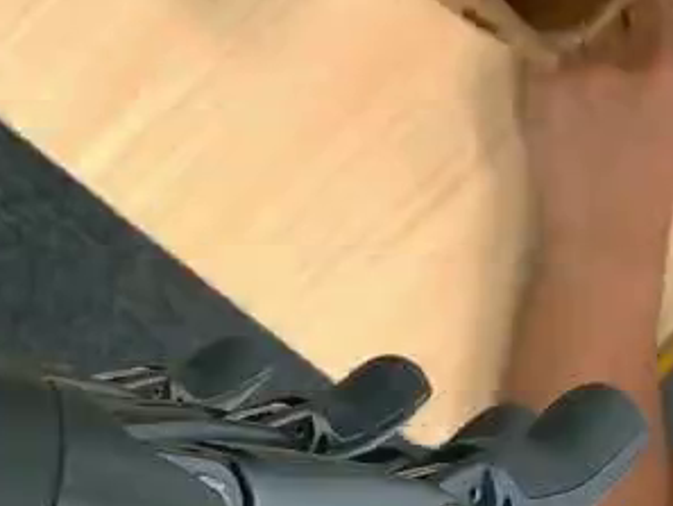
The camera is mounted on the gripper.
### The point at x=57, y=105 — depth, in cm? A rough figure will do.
36

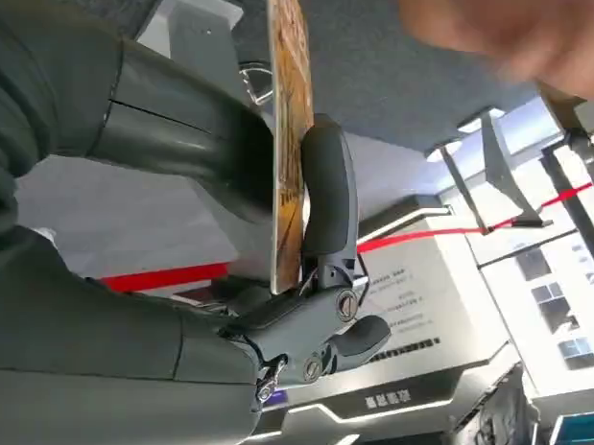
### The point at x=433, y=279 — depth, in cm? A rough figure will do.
533

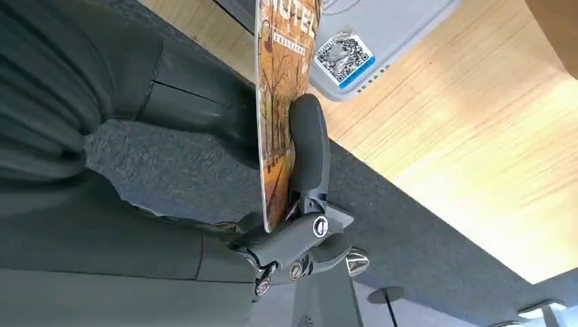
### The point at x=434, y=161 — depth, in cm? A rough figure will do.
24

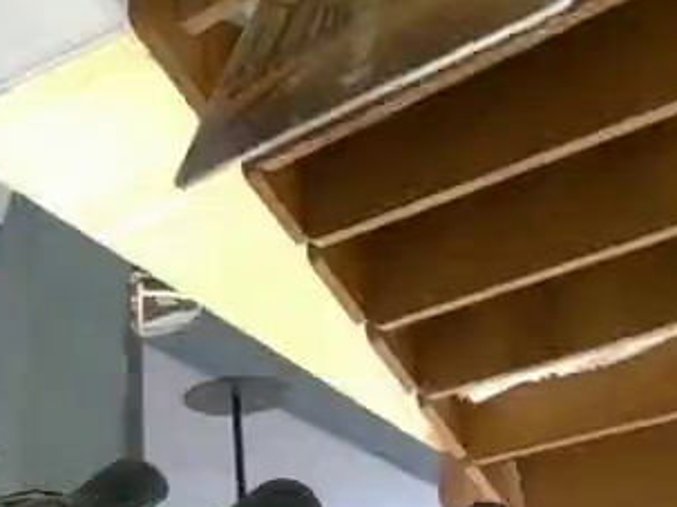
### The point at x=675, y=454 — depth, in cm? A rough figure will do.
25

